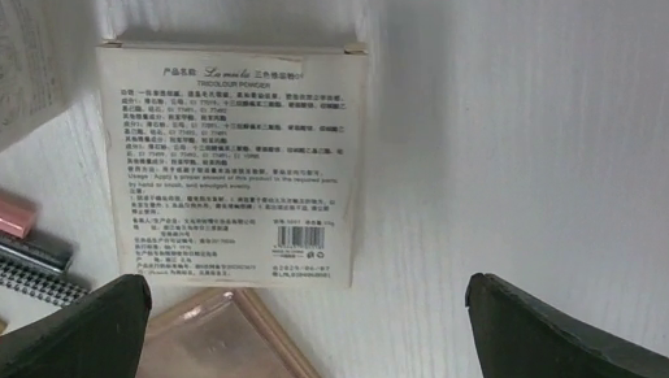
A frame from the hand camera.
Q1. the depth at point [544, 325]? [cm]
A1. 10 centimetres

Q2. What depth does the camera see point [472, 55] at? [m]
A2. 0.18 metres

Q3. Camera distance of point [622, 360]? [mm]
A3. 88 millimetres

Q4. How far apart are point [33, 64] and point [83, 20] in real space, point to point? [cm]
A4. 2 centimetres

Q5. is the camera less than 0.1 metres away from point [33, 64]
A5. nope

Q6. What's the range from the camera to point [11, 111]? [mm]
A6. 144 millimetres

